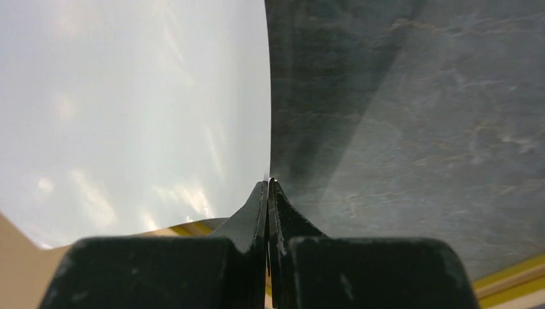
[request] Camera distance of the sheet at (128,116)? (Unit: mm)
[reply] 195 millimetres
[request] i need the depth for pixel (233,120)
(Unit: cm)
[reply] 18.4 centimetres
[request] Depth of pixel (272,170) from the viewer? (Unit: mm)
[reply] 203 millimetres
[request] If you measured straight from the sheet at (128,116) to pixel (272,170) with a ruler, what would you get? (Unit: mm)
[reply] 109 millimetres
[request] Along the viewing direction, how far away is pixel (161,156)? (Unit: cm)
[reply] 20.7 centimetres
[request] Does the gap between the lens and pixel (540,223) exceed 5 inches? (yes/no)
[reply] yes
